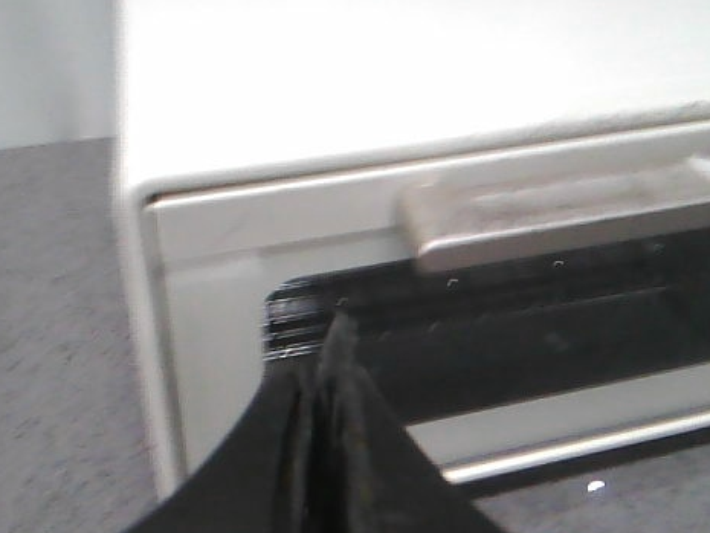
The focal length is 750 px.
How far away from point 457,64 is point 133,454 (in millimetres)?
248

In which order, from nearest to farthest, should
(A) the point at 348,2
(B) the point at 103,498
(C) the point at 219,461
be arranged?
(C) the point at 219,461, (A) the point at 348,2, (B) the point at 103,498

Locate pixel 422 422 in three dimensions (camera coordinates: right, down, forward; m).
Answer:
(0.029, 0.068, 0.331)

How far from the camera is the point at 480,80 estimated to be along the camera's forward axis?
0.881 feet

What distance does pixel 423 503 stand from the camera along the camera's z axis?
0.08 meters

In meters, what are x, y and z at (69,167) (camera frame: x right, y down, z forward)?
(-0.229, -0.079, 0.591)

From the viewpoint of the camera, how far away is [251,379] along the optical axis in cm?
28.0

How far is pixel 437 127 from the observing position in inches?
9.48

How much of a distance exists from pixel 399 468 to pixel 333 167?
155 mm

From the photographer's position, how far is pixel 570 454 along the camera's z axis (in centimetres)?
35.4

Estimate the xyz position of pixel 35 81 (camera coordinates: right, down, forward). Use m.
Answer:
(-0.254, -0.147, 0.586)

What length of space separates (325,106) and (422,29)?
80 mm

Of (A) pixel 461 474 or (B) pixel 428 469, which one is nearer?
(B) pixel 428 469

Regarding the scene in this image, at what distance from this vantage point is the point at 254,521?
72 millimetres

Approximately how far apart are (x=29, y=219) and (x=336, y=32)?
333 mm

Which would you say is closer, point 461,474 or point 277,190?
point 277,190

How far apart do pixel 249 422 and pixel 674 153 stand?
0.21 meters

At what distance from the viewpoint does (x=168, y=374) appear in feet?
0.86

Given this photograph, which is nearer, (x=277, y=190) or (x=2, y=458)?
(x=277, y=190)

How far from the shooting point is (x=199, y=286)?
0.807 feet

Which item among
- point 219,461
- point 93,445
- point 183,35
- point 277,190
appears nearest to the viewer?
point 219,461

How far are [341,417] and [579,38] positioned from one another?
0.803 feet

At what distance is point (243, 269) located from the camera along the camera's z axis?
0.811 feet
